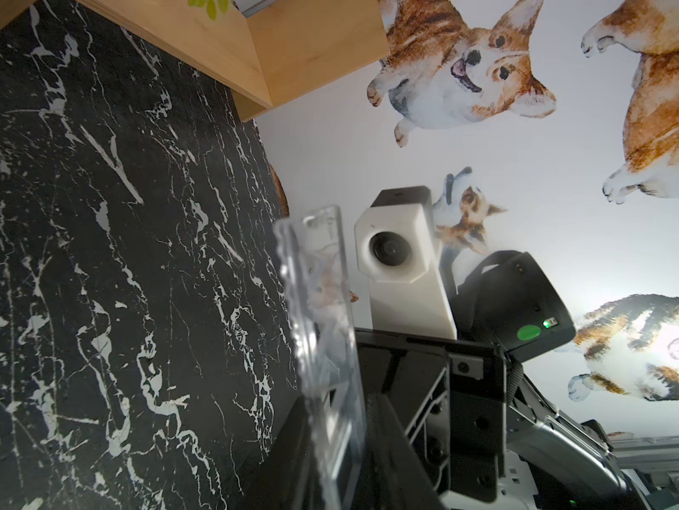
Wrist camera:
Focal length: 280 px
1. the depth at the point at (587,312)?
Roughly 570mm.
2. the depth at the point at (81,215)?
Roughly 254mm.
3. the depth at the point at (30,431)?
Roughly 196mm.
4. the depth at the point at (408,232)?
Roughly 153mm.
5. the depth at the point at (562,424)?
Roughly 270mm.
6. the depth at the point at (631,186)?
Roughly 517mm.
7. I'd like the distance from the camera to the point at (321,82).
Its depth is about 512mm.
